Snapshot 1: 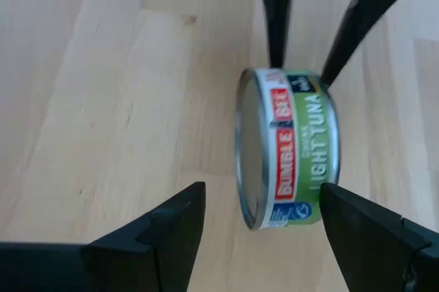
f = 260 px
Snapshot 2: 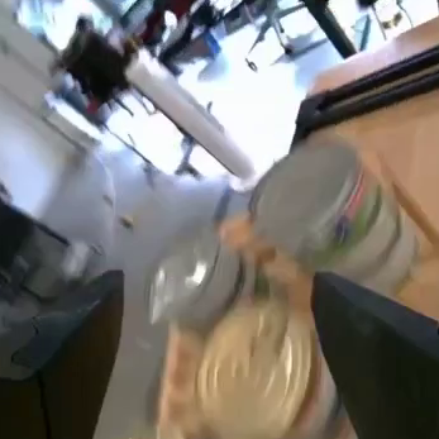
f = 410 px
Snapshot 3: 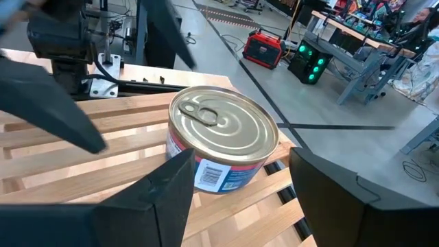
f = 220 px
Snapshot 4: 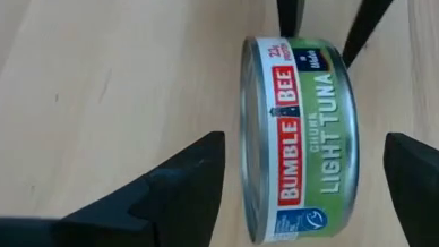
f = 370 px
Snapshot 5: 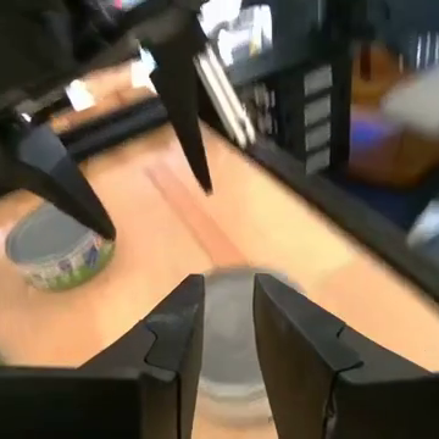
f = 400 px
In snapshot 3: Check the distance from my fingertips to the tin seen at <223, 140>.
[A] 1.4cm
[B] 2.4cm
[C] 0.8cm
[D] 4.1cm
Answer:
D
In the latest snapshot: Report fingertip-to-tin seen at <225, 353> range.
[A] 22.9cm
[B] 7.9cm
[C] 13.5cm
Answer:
C
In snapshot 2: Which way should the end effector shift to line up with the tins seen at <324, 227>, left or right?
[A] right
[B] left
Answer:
A
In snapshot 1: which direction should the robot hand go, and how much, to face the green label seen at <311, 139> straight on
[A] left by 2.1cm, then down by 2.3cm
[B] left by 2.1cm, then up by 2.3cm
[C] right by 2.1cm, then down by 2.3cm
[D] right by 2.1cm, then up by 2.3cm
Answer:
D
